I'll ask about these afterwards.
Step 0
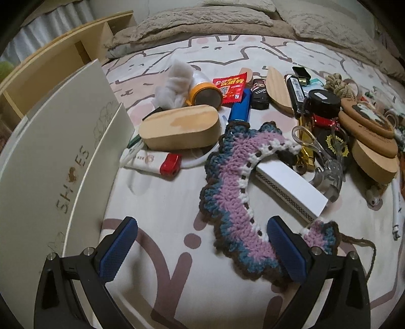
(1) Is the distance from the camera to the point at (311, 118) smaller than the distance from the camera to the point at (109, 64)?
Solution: Yes
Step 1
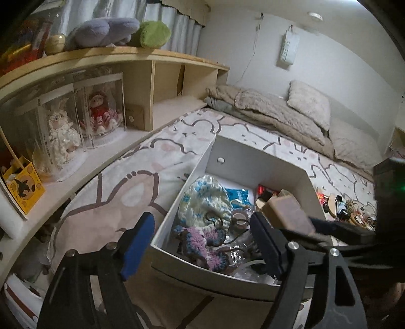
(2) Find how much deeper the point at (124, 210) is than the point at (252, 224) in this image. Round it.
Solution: 17 cm
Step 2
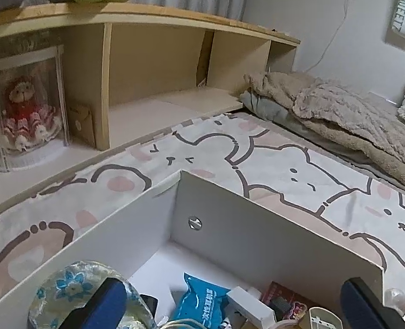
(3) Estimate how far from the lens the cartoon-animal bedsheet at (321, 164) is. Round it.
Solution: 69 cm
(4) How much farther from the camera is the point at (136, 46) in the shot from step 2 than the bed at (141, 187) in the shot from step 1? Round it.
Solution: 43 cm
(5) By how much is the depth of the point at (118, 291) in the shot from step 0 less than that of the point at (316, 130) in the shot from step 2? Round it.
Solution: 70 cm
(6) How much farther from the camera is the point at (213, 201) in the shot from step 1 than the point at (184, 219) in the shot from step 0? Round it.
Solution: 12 cm
